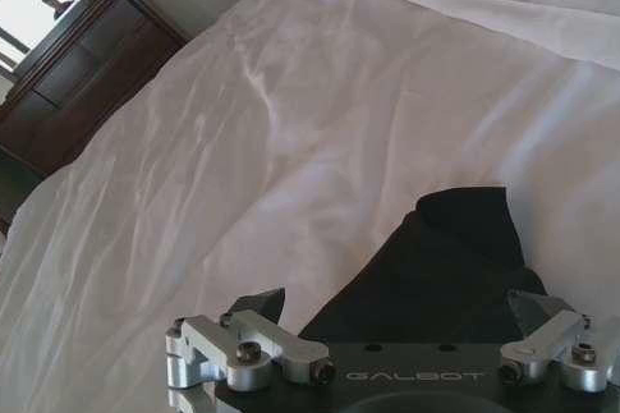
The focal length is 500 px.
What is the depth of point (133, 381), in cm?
47.8
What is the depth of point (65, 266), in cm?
83.0
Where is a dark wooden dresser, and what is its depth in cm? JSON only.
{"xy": [116, 46], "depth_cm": 269.5}
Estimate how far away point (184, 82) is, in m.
1.186
